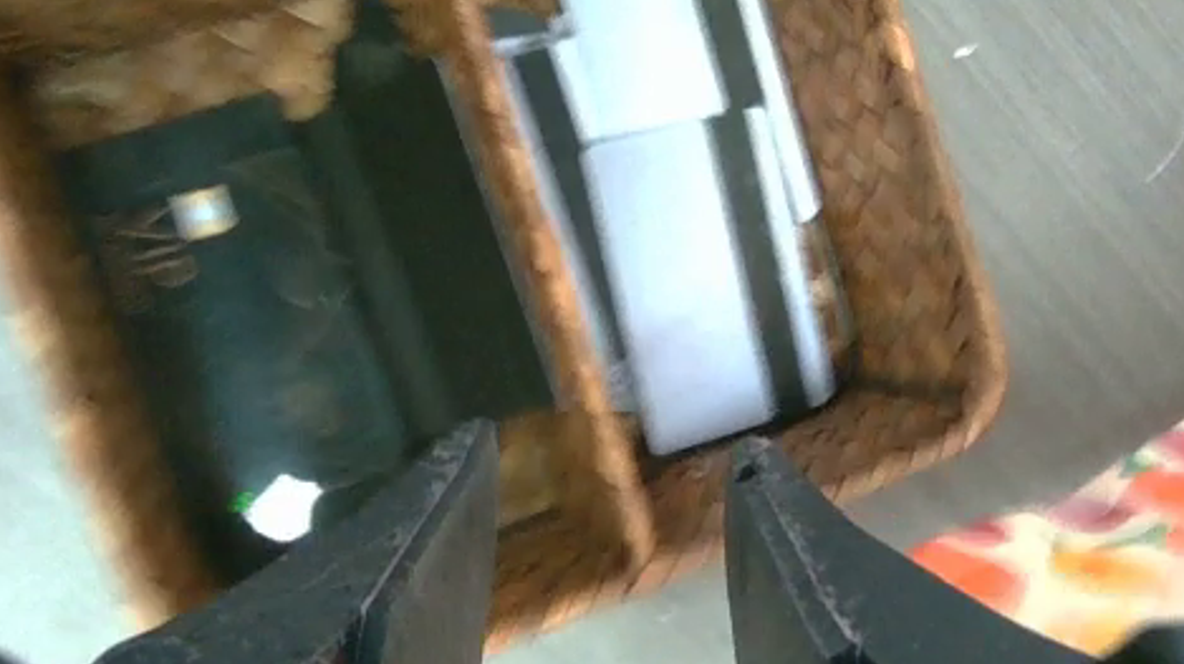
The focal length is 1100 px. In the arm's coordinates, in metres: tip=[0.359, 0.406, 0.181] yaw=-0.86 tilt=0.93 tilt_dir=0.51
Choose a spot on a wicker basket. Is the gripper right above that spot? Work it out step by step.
Wicker basket: pixel (884, 160)
Going straight down, the gripper lands at: (468, 405)
Offset right in the picture ≈ 0.095 m
Offset up in the picture ≈ 0.062 m
Picture right, in the arm's axes = (cos(yaw), sin(yaw)) = (cos(-0.86), sin(-0.86)) = (0.652, -0.758)
Picture up, in the arm's axes = (-sin(yaw), cos(yaw)) = (0.758, 0.652)
Move = offset right × picture right + offset up × picture up = 0.095 × (0.652, -0.758) + 0.062 × (0.758, 0.652) = (0.109, -0.032) m
New position = tip + move = (0.359, 0.406) + (0.109, -0.032) = (0.468, 0.374) m
Length of the move = √(0.109² + (-0.032)²) = 0.114 m
Lined up (within 0.02 m)? 0.114 ≥ 0.02, so no
